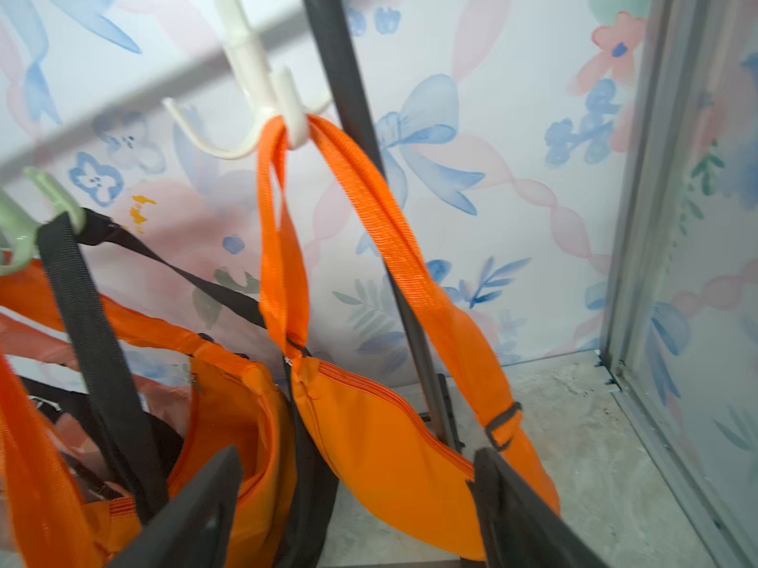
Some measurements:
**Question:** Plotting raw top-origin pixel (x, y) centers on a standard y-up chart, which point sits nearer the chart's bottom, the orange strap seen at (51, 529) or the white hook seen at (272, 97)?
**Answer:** the white hook

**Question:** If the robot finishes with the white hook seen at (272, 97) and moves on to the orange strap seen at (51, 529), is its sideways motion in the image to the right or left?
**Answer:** left

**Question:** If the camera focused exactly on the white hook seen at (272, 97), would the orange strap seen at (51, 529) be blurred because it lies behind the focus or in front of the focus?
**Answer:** behind the focus

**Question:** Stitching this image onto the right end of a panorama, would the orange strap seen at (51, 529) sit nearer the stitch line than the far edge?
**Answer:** yes

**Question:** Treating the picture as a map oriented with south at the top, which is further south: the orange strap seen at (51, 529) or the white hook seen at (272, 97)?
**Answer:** the white hook

